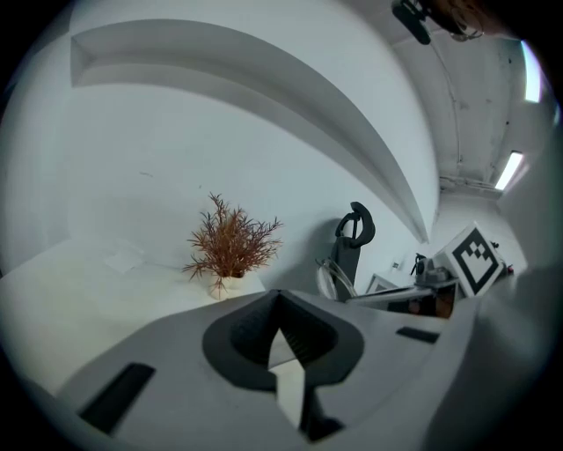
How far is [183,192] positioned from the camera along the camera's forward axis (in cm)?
32.6

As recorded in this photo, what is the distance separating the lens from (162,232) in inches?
12.57

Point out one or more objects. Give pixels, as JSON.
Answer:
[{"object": "glasses", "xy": [333, 279]}]

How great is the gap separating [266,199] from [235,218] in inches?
5.09

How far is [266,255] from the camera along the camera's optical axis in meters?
0.365

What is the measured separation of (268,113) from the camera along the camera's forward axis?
36.7cm

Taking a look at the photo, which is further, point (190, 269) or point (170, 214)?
point (190, 269)

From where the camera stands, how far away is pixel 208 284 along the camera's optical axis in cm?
35.8

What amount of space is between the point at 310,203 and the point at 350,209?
0.900 ft

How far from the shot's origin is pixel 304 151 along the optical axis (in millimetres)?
462

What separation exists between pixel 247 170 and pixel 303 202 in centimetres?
24.4

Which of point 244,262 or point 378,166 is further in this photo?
point 378,166

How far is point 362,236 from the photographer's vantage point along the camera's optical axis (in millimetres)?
380

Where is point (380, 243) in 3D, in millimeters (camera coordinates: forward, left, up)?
(950, -818, -151)

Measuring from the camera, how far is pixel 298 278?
608 mm

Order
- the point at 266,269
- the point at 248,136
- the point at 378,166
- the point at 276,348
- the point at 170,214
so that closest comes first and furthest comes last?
the point at 276,348, the point at 170,214, the point at 248,136, the point at 266,269, the point at 378,166

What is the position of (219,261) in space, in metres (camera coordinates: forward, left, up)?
(0.308, 0.156, -0.090)

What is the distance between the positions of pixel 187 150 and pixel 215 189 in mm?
142
